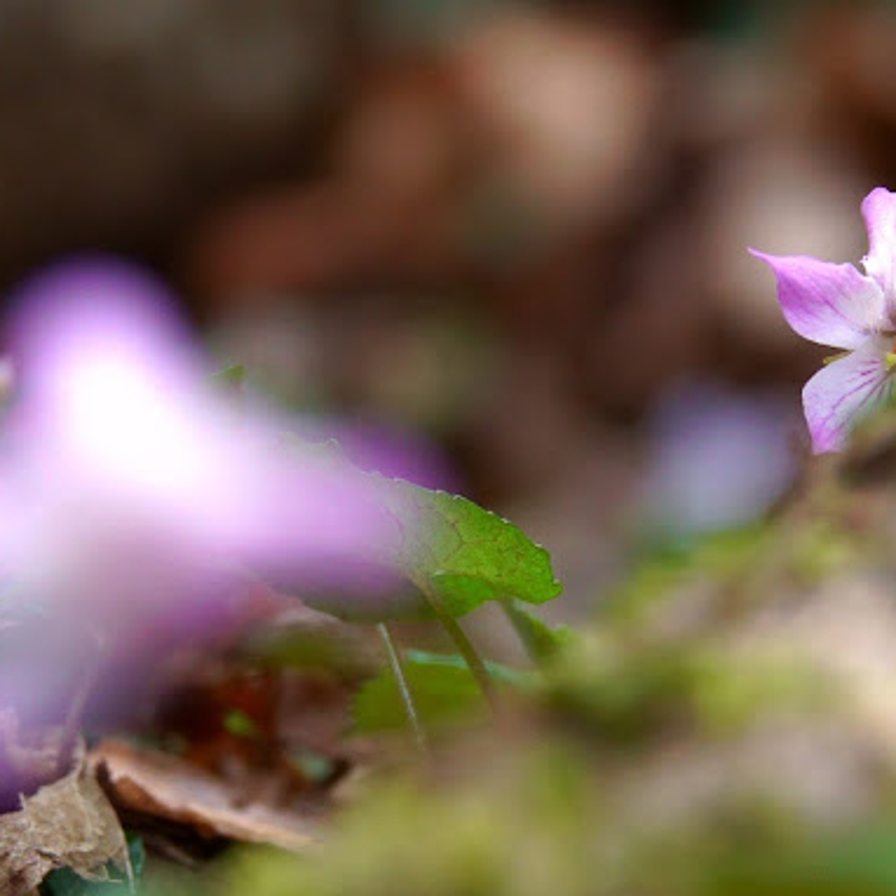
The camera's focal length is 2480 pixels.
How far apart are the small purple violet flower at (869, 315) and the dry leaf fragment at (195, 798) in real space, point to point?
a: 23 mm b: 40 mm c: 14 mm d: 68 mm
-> d: 68 mm
